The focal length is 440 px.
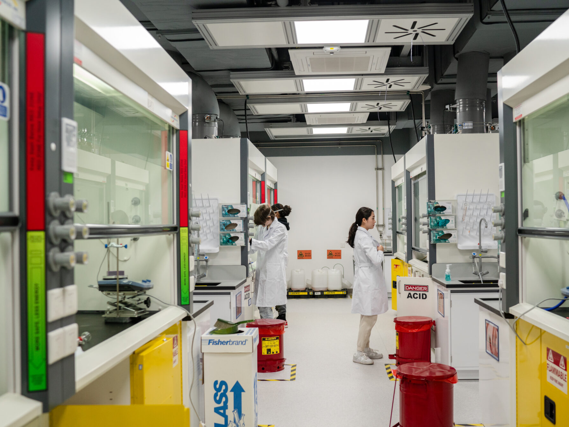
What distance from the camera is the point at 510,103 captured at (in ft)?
7.54

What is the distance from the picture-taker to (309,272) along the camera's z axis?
319 inches

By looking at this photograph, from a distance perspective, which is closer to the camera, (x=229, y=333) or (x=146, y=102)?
(x=146, y=102)

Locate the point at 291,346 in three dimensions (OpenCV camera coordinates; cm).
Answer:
(7, 141, 466)

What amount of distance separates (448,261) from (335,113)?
253cm

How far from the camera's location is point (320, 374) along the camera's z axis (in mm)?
3797

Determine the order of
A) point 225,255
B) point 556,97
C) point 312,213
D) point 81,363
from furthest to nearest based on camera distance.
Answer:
point 312,213
point 225,255
point 556,97
point 81,363

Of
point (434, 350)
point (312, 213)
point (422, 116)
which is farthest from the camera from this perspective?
point (312, 213)

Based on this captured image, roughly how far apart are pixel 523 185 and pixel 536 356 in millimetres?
866

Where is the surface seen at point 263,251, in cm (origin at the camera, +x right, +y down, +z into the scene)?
(-22, 40, 466)

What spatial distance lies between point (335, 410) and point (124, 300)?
1.74 metres

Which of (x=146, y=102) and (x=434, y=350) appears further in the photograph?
(x=434, y=350)

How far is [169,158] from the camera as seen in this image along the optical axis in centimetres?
247

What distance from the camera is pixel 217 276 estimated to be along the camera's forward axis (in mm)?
4442

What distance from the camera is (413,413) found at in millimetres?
2398

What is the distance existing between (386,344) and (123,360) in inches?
137

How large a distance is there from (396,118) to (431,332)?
421 centimetres

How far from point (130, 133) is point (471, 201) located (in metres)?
3.02

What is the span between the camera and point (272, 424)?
2900mm

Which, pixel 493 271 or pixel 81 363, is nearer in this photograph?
pixel 81 363

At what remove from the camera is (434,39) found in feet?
11.1

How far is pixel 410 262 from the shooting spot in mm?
5038

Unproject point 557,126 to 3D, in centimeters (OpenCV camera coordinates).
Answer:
(142, -45, 224)
